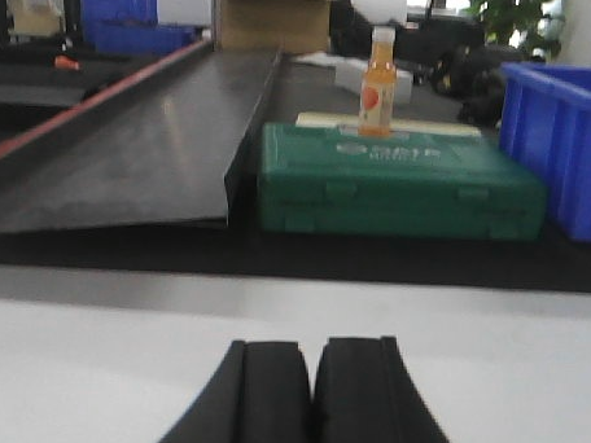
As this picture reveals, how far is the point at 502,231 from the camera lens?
759 millimetres

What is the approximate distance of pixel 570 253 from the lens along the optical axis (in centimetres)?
76.4

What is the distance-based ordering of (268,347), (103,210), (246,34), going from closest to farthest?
(268,347) → (103,210) → (246,34)

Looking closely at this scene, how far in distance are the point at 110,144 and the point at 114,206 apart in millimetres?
390

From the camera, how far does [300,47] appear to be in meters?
2.715

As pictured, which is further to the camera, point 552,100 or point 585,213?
point 552,100

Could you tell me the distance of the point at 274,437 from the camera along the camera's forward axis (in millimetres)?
89

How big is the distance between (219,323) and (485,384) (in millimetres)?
254

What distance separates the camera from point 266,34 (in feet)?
8.712

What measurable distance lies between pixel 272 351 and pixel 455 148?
815mm

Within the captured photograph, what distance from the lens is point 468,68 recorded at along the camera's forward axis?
1.901 meters

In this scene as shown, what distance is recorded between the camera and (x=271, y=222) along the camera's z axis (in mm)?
748

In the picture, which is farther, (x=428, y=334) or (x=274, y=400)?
(x=428, y=334)

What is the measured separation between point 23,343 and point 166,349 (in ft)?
0.410

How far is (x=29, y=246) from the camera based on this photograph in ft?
2.482

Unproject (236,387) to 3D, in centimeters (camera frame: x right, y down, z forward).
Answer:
(-0.9, 2.6, 10.0)

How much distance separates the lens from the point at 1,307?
2.099 ft

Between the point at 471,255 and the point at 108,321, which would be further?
the point at 471,255

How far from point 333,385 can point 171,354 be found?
0.499 m

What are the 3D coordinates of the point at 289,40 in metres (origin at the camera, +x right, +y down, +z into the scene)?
(-0.023, -0.760, 2.691)

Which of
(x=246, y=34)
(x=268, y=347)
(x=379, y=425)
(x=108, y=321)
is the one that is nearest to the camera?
(x=379, y=425)

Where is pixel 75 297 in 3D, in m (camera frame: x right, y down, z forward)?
(-0.225, 0.078, 0.666)

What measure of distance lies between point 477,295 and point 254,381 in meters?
0.652
